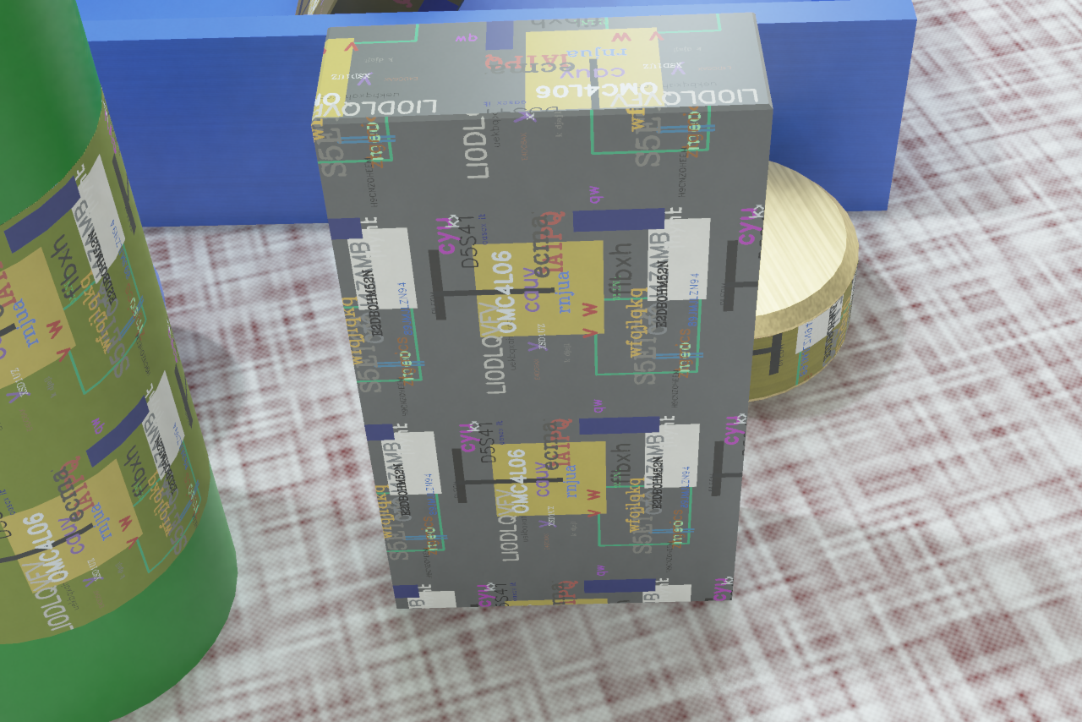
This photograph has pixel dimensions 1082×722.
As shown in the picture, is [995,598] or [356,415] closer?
[995,598]

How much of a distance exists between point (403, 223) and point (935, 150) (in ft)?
0.94

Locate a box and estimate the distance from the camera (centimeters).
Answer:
(550, 297), 32.9 centimeters

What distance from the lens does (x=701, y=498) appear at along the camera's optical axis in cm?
37.7

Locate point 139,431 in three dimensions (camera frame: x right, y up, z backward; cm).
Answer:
(-9.0, -1.6, -34.4)

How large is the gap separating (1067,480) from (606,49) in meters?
0.21

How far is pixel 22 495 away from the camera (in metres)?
0.33

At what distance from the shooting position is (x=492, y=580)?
40.0 cm

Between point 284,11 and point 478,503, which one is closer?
point 478,503

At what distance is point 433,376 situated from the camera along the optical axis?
34.6 centimetres

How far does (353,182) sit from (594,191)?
0.159 feet

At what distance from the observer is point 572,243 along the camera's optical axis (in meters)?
0.32

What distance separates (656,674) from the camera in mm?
393

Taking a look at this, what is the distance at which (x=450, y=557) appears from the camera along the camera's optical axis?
1.290 ft

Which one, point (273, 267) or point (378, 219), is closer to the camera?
point (378, 219)

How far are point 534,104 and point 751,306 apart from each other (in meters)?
0.07

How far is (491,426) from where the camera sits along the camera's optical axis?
35.8 centimetres

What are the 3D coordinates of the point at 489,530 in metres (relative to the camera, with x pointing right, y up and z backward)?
(-0.013, -0.043, -0.386)
